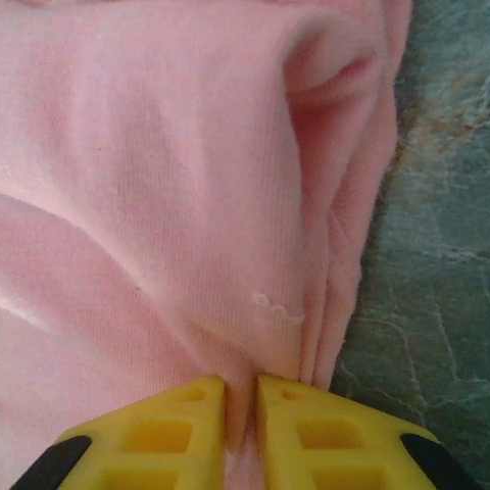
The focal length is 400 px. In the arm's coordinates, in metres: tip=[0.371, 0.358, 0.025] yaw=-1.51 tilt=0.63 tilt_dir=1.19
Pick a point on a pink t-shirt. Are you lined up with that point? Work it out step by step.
Pink t-shirt: pixel (139, 184)
Where the gripper would land if lowered straight down: (245, 391)
Error right in the image ≈ -0.020 m
Error up in the image ≈ 0.048 m
Image right, in the arm's axes = (cos(yaw), sin(yaw)) = (cos(-1.51), sin(-1.51)) = (0.061, -0.998)
Image up, in the arm's axes = (-sin(yaw), cos(yaw)) = (0.998, 0.061)
Move = error right × image right + error up × image up = -0.020 × (0.061, -0.998) + 0.048 × (0.998, 0.061) = (0.047, 0.023) m
Target = tip + move = (0.371, 0.358) + (0.047, 0.023) = (0.418, 0.381) m
Length of the move = √(0.047² + 0.023²) = 0.052 m
Lined up (within 0.02 m)? 0.052 ≥ 0.02, so no
